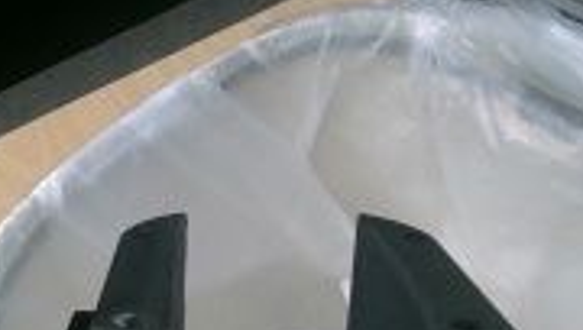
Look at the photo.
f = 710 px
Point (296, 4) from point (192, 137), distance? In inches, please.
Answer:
17.5in
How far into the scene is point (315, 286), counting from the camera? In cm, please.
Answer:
29.3cm
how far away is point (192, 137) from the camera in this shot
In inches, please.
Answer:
9.4in
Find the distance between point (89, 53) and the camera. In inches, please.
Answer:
55.9in
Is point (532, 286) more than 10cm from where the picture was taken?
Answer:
Yes
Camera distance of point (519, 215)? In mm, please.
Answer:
255mm
